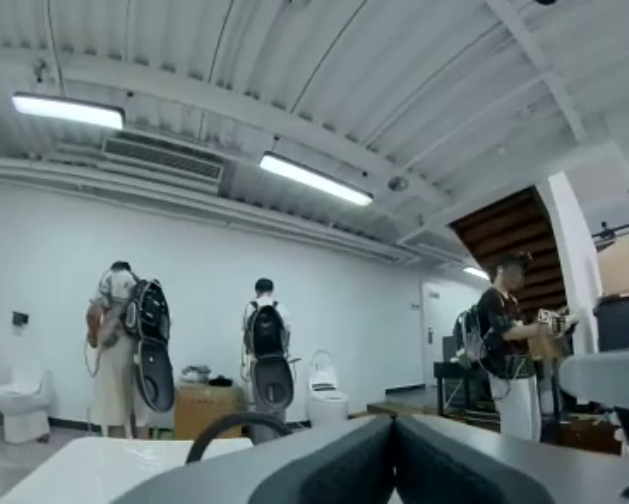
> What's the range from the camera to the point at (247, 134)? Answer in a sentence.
The distance between the lens and the point at (247, 134) is 8.2 feet.
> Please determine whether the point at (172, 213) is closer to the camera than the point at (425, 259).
yes
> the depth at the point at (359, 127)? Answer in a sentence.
The point at (359, 127) lies at roughly 7.4 feet from the camera.
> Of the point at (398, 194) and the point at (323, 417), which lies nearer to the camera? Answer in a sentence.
The point at (398, 194) and the point at (323, 417) differ in depth, and the closer of them is the point at (323, 417).
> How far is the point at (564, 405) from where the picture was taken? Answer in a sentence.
From the lens, the point at (564, 405) is about 4.2 feet away.
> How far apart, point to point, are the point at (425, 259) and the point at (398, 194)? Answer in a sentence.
Measured point to point, the point at (425, 259) and the point at (398, 194) are 6.2 feet apart.
